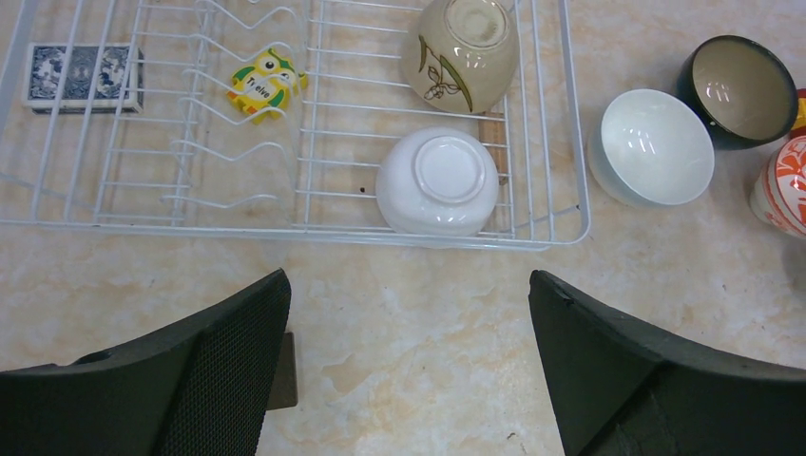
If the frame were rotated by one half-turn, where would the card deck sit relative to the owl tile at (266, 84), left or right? Right
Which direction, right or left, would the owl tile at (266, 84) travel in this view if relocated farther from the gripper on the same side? Left
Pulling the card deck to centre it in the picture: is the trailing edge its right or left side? Left
